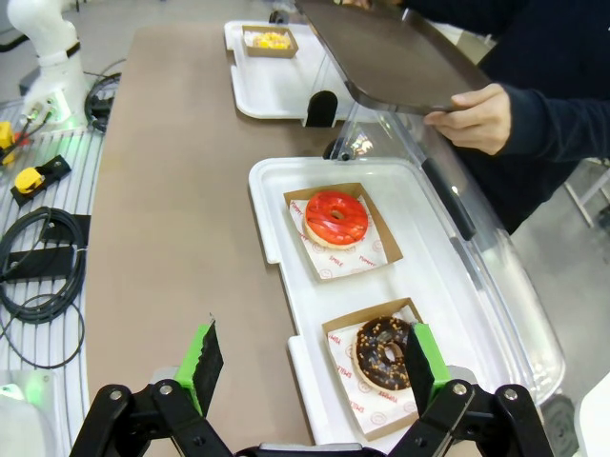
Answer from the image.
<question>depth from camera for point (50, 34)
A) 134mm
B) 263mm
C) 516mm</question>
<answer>C)</answer>
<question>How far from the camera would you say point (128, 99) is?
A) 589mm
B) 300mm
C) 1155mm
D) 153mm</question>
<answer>A)</answer>
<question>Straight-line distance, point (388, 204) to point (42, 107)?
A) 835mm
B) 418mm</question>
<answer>A)</answer>
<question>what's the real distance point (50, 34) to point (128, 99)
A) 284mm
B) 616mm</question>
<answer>A)</answer>
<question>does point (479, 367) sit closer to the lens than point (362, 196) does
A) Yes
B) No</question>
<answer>A)</answer>
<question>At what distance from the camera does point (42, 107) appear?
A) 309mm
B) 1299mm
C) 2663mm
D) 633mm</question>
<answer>D)</answer>
